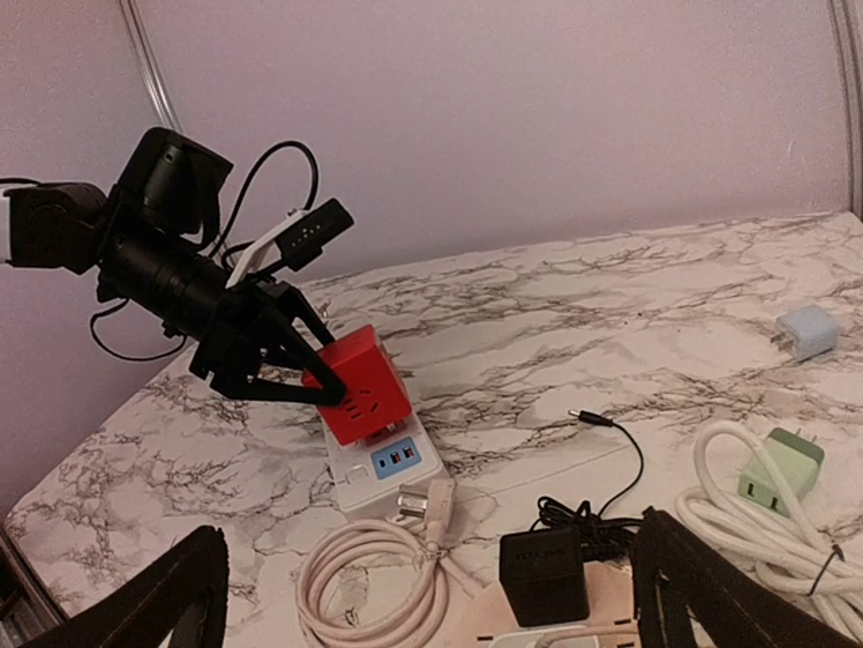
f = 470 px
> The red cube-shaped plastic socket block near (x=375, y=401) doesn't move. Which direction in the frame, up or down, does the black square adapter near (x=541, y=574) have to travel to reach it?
Up
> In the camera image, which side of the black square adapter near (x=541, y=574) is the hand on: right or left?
Left
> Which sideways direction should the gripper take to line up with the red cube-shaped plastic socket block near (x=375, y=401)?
Left
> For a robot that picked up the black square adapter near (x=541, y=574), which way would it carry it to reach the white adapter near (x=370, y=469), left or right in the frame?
Left
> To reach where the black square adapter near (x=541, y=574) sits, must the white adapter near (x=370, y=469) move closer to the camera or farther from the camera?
Closer
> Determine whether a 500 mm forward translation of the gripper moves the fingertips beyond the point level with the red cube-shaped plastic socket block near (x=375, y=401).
Yes
